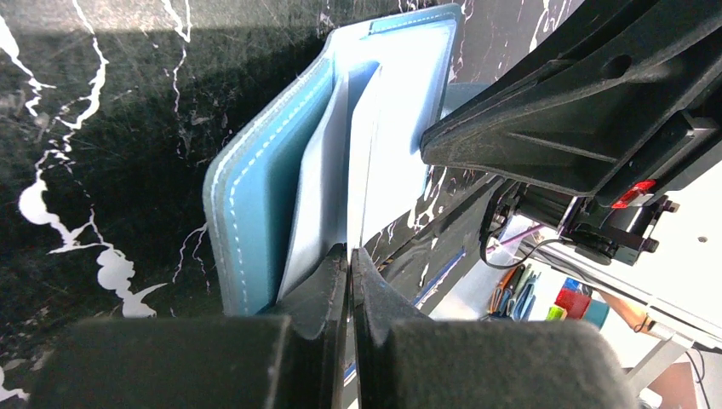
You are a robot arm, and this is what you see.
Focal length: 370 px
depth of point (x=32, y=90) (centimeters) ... 6.6
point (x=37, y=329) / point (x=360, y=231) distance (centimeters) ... 10.3
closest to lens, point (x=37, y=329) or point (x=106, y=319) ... point (x=106, y=319)
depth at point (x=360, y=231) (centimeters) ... 15.1
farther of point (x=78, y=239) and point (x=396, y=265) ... point (x=396, y=265)
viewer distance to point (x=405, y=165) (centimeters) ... 18.1
